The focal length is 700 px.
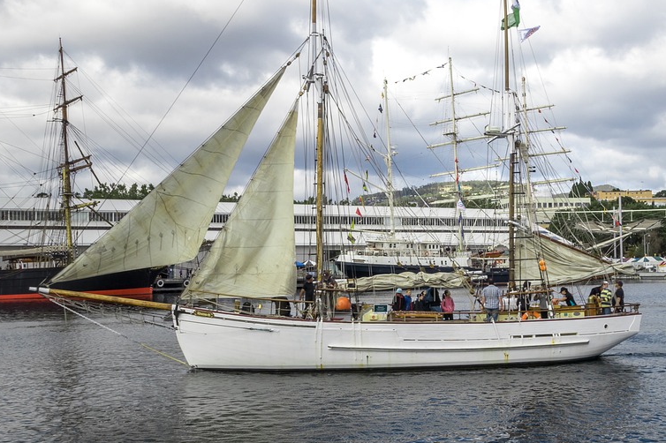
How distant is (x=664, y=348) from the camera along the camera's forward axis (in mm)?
33670

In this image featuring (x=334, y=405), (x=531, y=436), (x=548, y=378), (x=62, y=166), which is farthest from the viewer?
(x=62, y=166)

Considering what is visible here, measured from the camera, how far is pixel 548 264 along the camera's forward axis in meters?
32.8

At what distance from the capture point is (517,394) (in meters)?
22.8

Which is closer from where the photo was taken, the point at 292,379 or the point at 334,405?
the point at 334,405

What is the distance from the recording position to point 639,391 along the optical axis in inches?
906

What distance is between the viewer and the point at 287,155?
88.5 ft

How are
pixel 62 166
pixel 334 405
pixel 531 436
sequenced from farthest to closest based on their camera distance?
pixel 62 166
pixel 334 405
pixel 531 436

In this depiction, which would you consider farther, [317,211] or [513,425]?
[317,211]

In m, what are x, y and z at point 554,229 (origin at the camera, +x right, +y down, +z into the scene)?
(21.05, 0.81, 65.32)

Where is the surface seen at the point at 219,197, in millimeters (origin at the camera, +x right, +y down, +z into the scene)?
(-4153, -897, 26580)

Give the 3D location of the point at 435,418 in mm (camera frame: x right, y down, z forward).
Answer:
(2920, 5578, 19719)

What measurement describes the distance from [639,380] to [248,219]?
51.2 ft

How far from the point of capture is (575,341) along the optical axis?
28140 mm

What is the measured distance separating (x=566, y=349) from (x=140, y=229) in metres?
17.3

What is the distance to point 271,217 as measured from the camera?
26688 mm

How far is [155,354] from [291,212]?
1344cm

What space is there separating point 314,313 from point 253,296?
248 centimetres

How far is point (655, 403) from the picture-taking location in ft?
69.1

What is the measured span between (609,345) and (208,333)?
54.2ft

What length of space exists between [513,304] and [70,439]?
18316 mm

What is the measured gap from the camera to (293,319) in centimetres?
2674
